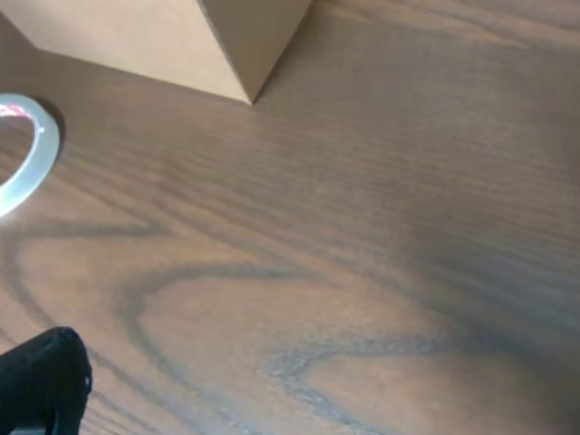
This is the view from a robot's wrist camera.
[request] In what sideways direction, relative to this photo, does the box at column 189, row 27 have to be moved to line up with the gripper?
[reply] right
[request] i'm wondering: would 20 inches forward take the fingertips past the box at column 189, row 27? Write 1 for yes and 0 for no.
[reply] 1
